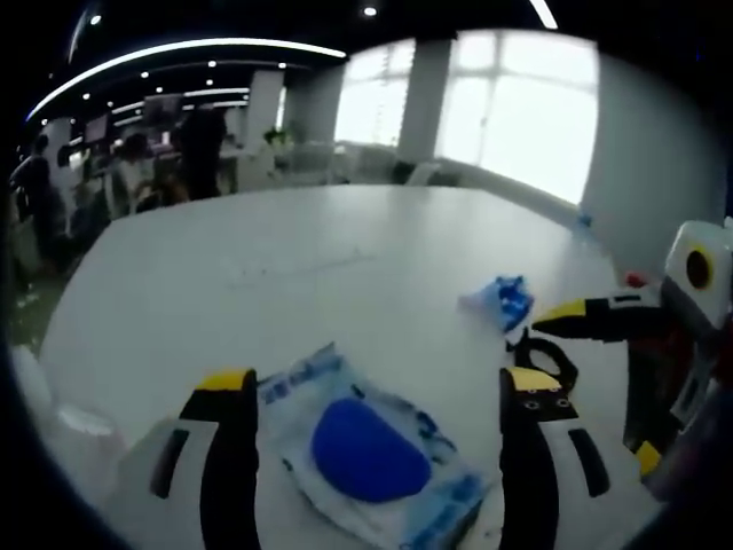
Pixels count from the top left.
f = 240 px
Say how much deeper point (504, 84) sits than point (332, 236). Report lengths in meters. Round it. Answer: Approximately 1.1 m.
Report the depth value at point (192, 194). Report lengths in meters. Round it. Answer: 1.9 m.
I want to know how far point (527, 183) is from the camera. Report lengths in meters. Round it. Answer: Roughly 1.9 m from the viewpoint.
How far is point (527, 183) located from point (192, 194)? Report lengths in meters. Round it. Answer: It's about 3.3 m.
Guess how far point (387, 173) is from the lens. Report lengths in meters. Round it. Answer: 2.5 m.
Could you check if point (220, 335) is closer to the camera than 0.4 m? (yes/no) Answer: Yes.
